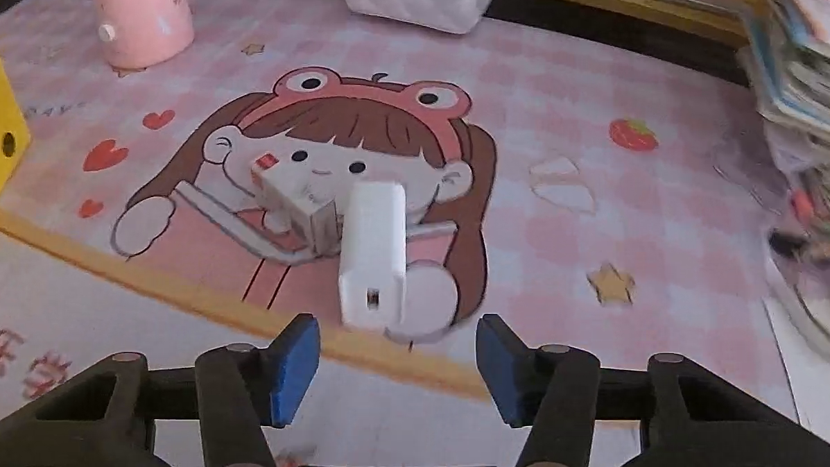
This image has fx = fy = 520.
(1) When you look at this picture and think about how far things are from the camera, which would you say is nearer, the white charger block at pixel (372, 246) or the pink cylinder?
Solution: The white charger block
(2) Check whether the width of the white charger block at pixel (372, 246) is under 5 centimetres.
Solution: Yep
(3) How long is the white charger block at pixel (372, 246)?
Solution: 6.5 centimetres
